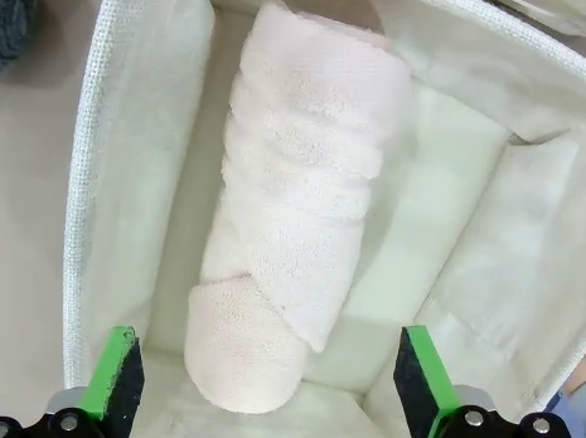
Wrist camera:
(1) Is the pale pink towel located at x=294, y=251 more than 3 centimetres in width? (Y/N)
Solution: Y
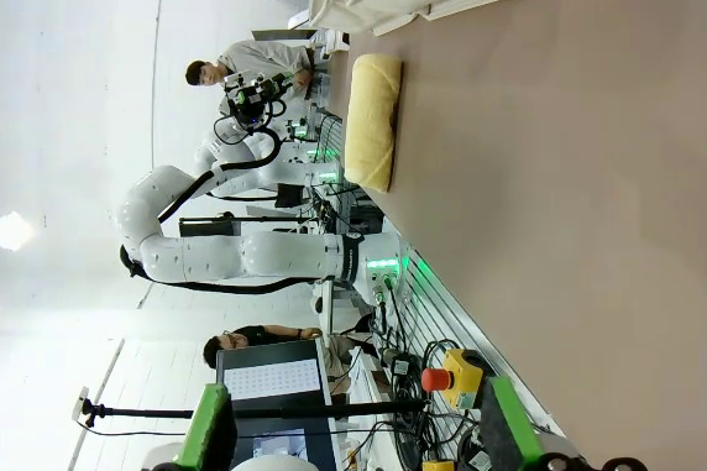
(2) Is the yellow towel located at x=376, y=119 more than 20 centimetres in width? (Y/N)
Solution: N
